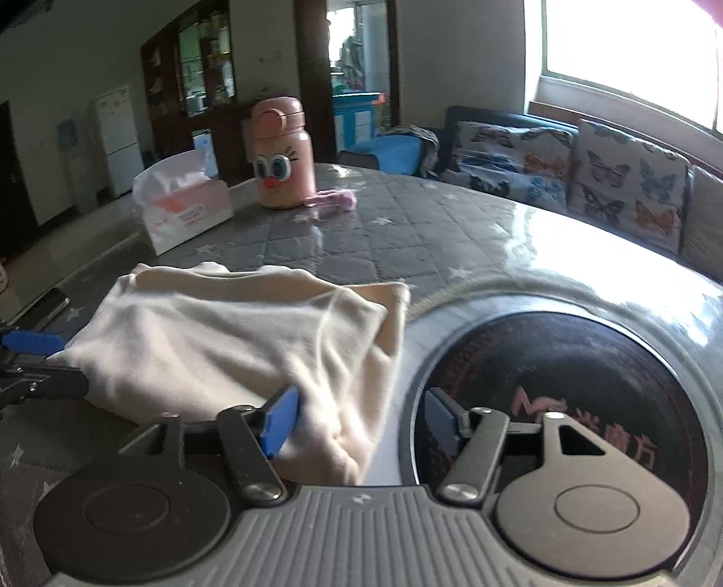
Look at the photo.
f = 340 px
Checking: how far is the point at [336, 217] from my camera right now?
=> around 15.9 in
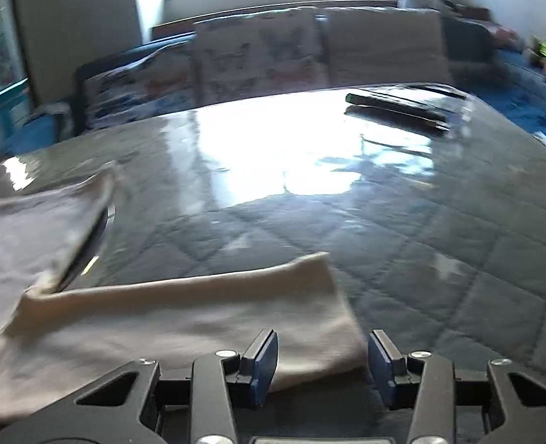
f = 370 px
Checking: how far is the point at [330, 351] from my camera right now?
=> around 6.7 in
